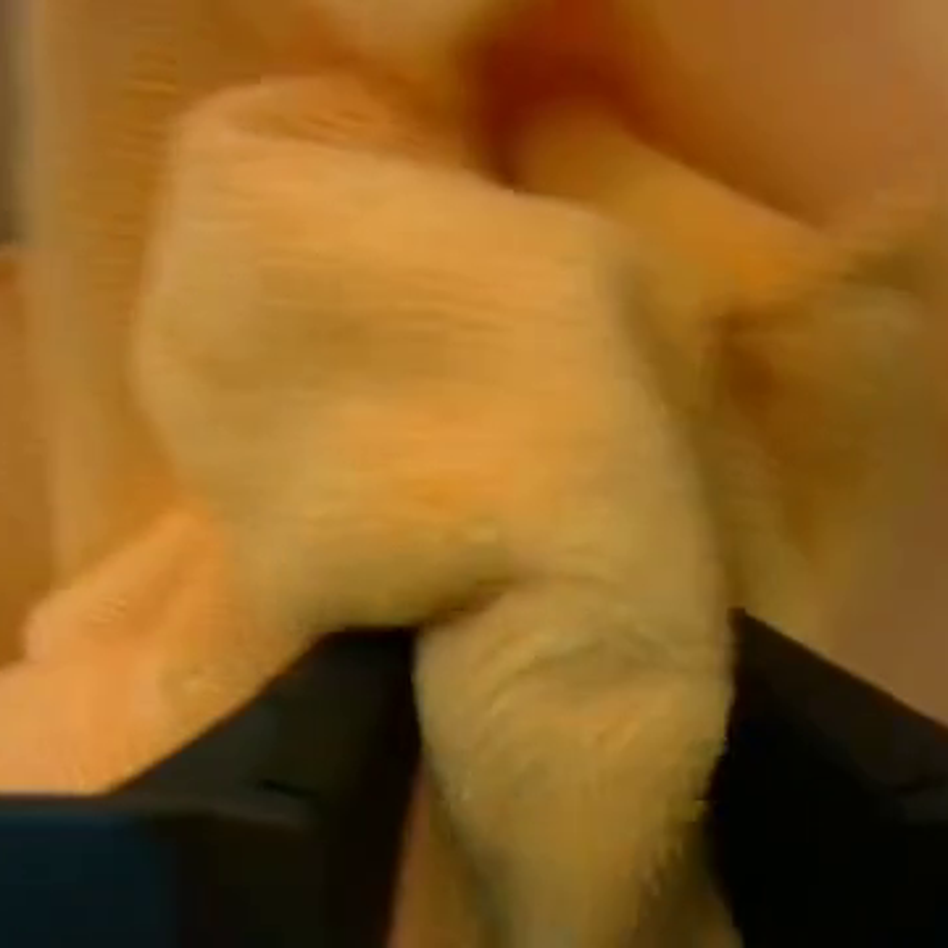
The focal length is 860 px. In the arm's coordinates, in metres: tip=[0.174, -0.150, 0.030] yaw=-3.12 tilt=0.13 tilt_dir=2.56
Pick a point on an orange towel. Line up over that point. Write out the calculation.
Orange towel: pixel (551, 791)
Spot straight below the gripper: (556, 629)
Gap right in the picture ≈ -0.008 m
Gap up in the picture ≈ 0.006 m, after correcting for the viewing angle (in raw pixels, the point is below the landing spot)
Picture right, in the arm's axes = (cos(yaw), sin(yaw)) = (cos(-3.12), sin(-3.12)) = (-1.000, -0.022)
Picture up, in the arm's axes = (-sin(yaw), cos(yaw)) = (0.022, -1.000)
Move = gap right × picture right + gap up × picture up = -0.008 × (-1.000, -0.022) + 0.006 × (0.022, -1.000) = (0.008, -0.006) m
Target = tip + move = (0.174, -0.150) + (0.008, -0.006) = (0.182, -0.156) m
Distance to move = √(0.008² + (-0.006)²) = 0.010 m
Lined up already (within 0.02 m)? 0.010 < 0.02, so yes
